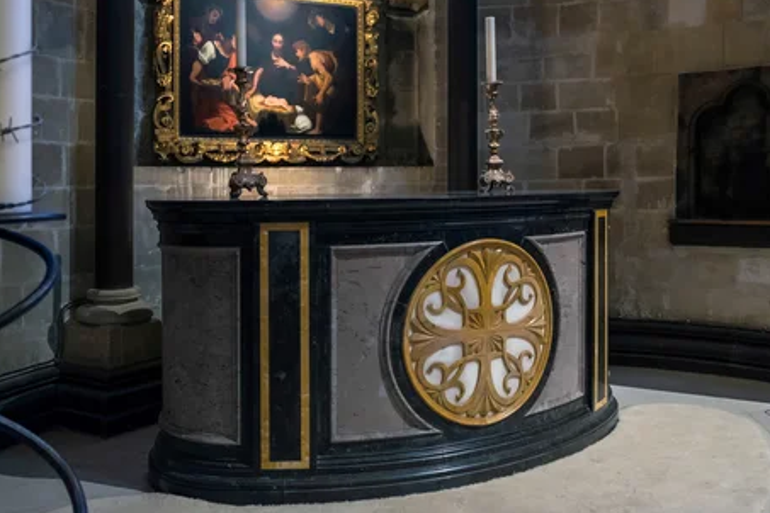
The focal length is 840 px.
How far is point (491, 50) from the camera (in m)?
3.93
